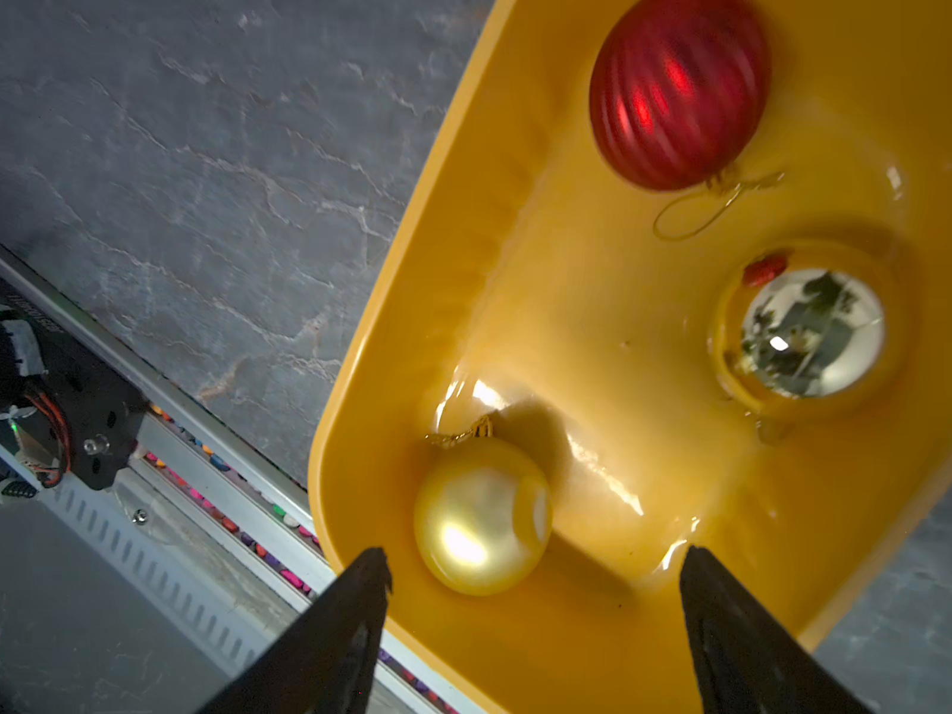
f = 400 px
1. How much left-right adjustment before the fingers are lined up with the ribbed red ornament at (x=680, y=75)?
Right by 4.2 centimetres
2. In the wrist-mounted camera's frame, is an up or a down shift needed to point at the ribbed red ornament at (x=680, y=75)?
Up
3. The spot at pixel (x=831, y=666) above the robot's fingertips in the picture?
No
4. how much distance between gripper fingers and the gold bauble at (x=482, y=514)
Approximately 6.0 centimetres
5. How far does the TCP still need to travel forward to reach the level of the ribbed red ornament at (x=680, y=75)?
Approximately 7.5 centimetres
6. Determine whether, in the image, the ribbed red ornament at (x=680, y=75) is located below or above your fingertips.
Above
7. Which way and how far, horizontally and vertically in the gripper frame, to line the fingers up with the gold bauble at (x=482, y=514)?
Left by 1.9 centimetres; down by 3.3 centimetres
